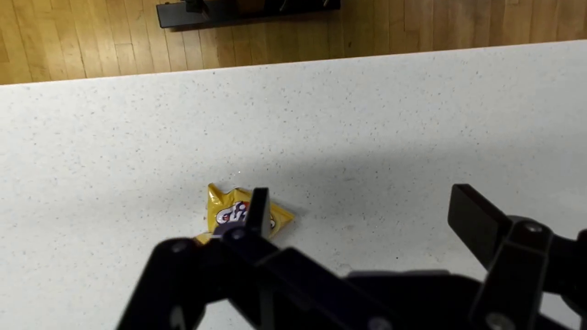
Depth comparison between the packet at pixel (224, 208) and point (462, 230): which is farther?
packet at pixel (224, 208)

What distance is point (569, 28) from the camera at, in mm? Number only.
1347

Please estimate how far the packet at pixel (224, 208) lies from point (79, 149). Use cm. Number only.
19.0

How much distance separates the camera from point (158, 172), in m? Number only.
0.427

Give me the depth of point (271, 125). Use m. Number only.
0.431

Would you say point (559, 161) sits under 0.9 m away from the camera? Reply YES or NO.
YES

